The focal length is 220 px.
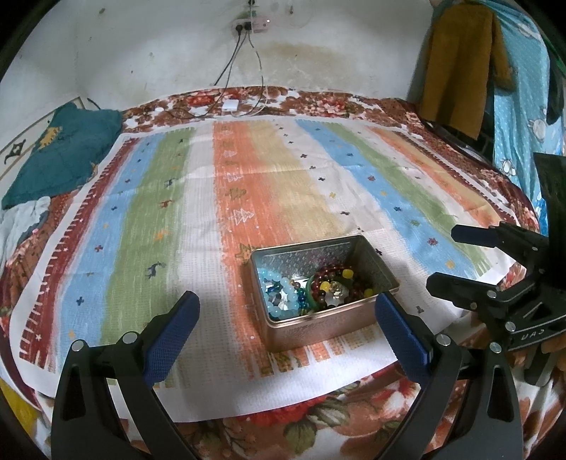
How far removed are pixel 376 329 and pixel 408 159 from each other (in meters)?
0.66

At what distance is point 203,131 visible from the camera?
2.110ft

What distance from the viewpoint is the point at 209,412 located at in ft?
0.49

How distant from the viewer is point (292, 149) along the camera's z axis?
583 millimetres

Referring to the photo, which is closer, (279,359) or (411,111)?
(279,359)

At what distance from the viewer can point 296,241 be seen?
335 millimetres

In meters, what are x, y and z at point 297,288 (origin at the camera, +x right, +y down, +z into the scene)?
(0.013, 0.068, 0.265)

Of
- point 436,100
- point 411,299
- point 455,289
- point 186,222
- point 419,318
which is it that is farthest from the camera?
point 436,100

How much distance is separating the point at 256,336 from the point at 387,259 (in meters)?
0.23

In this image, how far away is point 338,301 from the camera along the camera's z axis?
0.25 m

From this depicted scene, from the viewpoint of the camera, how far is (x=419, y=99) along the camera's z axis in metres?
1.02

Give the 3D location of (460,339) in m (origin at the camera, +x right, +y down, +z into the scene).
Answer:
(0.232, 0.141, 0.196)

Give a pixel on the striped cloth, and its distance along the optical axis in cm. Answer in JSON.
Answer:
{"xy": [212, 219], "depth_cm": 35.1}

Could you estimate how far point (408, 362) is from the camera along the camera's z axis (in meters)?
0.07

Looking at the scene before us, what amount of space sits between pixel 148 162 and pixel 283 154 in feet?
1.23

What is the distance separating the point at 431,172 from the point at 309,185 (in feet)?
1.63

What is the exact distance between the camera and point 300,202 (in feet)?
1.33

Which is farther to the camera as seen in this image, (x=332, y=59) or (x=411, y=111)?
(x=411, y=111)

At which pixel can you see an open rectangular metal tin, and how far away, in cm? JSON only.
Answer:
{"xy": [324, 311], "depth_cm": 17.7}
